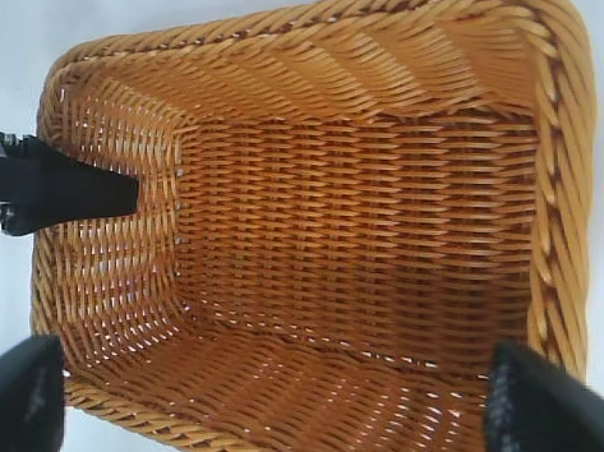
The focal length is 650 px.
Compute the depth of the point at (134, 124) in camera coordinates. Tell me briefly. Maybe 376 mm.
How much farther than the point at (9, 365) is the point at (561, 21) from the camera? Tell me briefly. by 85 mm
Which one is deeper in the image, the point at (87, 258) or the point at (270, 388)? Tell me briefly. Probably the point at (87, 258).
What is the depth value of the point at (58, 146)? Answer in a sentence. I'd estimate 348 mm.
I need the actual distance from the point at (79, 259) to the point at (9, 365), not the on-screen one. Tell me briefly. 273 mm
